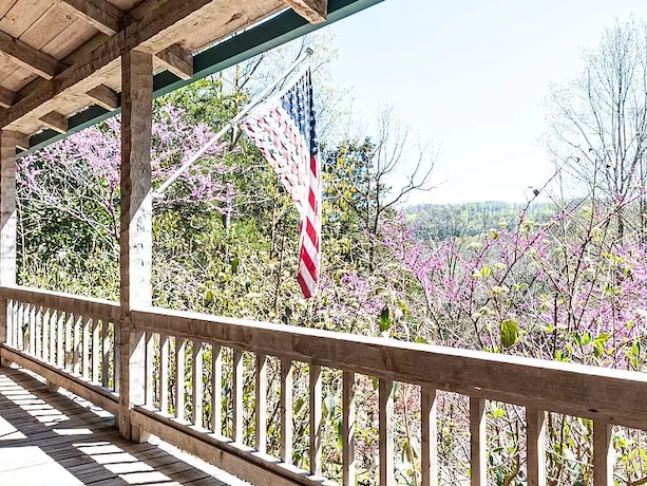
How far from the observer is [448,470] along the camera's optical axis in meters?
3.40

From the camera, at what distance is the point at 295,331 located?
104 inches

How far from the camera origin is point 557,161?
4921 millimetres

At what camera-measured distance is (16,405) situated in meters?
4.43

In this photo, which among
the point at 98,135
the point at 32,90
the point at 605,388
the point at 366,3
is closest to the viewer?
the point at 605,388

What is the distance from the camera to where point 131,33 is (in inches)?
139

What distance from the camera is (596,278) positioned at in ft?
10.5

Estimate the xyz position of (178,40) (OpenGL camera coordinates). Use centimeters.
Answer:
(-81, 112, -347)

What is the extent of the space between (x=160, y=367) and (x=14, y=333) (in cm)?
294

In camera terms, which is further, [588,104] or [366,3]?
[588,104]

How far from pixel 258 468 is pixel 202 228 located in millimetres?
6322

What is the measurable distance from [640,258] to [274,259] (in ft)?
11.1

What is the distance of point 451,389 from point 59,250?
28.1ft

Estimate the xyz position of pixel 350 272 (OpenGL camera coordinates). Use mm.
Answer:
(204, -237, -5258)

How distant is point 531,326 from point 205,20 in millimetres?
2255

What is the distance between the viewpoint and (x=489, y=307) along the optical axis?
12.3 feet

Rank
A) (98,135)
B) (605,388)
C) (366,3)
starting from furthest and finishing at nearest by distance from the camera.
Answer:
(98,135), (366,3), (605,388)

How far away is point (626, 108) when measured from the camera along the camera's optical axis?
5049 millimetres

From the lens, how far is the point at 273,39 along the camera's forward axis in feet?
10.7

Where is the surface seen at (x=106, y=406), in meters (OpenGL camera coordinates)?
(-1.41, -1.05, -4.00)

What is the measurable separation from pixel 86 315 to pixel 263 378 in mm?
2031

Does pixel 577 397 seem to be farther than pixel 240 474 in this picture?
No

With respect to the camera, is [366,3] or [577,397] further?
[366,3]
